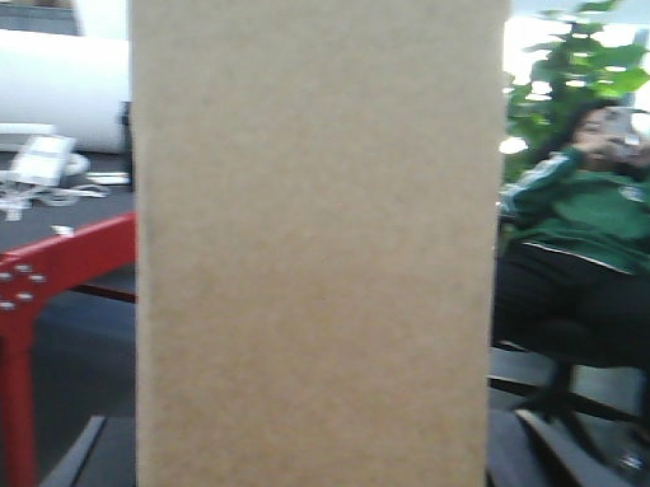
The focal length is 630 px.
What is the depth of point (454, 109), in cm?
8.5
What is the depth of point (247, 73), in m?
0.085
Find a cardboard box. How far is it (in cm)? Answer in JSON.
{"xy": [314, 254], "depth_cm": 8.9}
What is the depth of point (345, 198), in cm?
8.8
